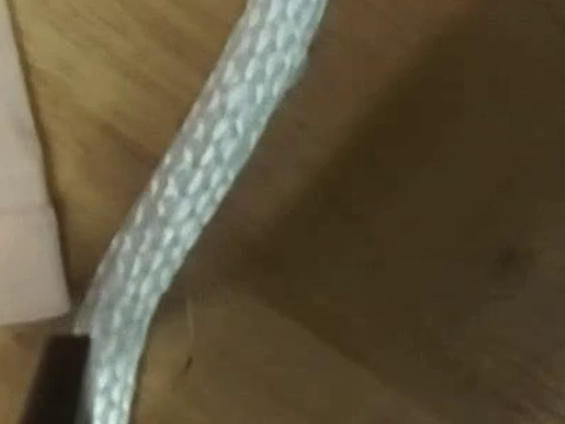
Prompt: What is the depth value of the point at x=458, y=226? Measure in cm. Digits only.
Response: 19.6

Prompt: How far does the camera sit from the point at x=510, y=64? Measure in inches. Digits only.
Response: 7.5

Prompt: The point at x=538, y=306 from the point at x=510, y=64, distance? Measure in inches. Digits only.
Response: 1.8

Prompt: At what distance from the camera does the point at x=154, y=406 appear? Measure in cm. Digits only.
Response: 19.9

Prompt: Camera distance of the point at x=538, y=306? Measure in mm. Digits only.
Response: 202

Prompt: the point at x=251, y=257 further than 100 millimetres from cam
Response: Yep

